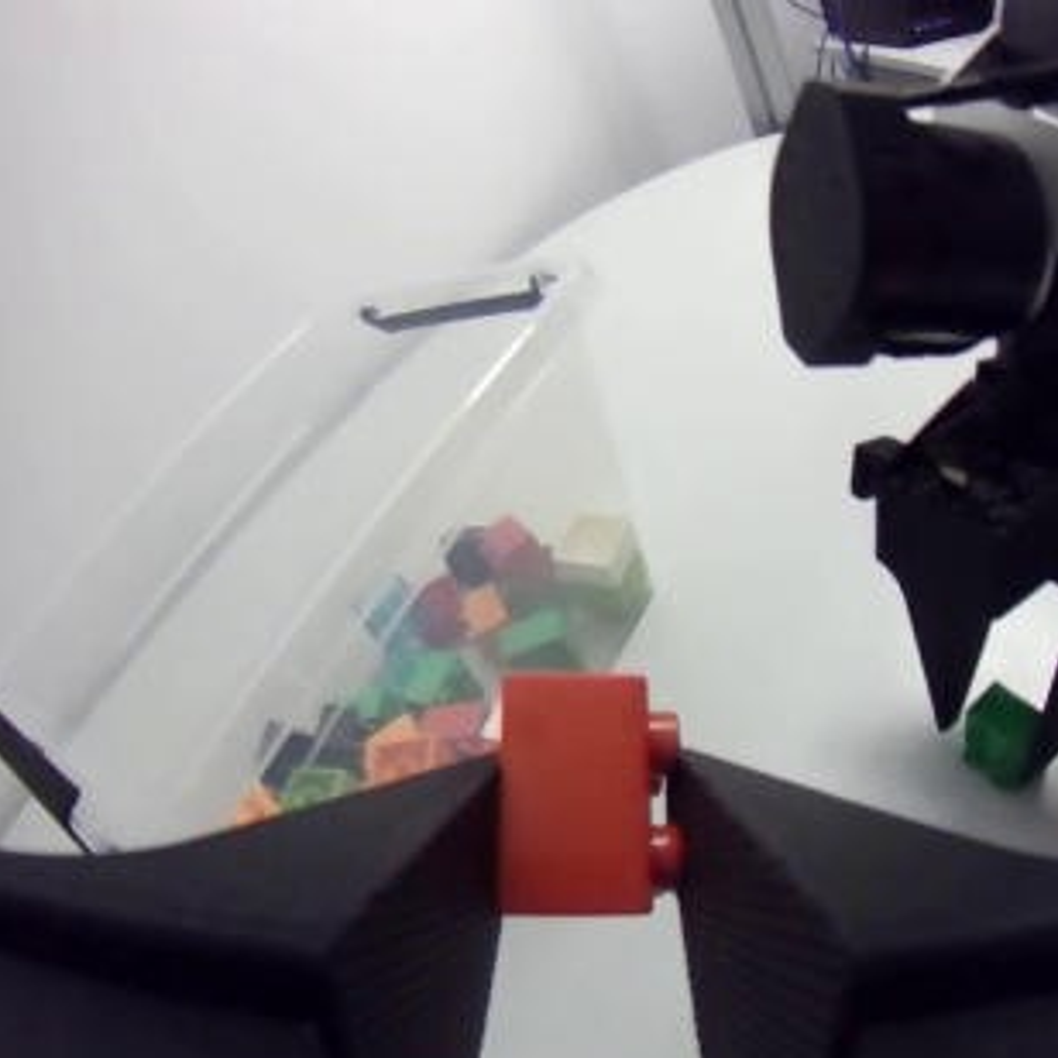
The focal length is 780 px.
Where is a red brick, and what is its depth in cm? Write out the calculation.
Pixel: (575, 798)
Edges: (590, 674), (590, 915)
Span in pixels = 915 - 674 = 241 px
Real span ≈ 3.4 cm
Distance from the camera = focal length * real span / span in pixels = 780 * 3.4 / 241 = 11.0 cm
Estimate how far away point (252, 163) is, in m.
0.60
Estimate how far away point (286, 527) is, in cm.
38.2
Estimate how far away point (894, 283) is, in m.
0.15
